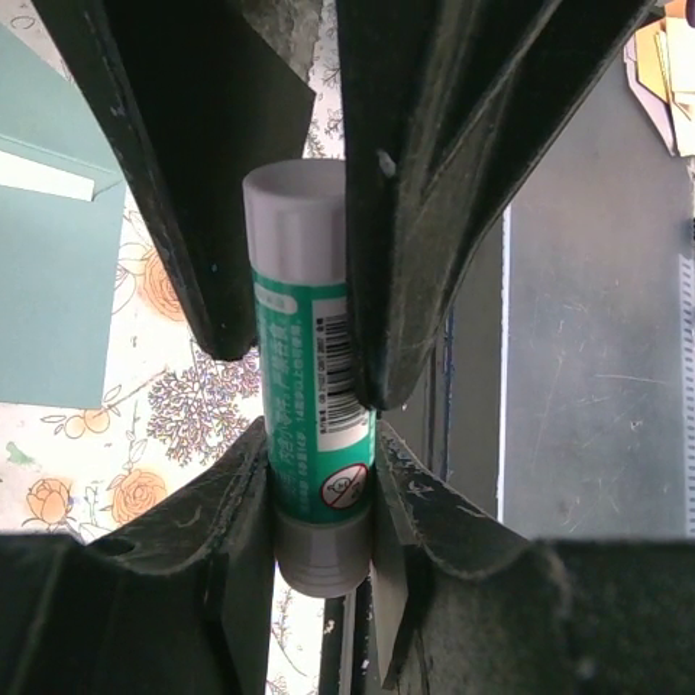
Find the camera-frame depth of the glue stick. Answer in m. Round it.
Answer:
0.10 metres
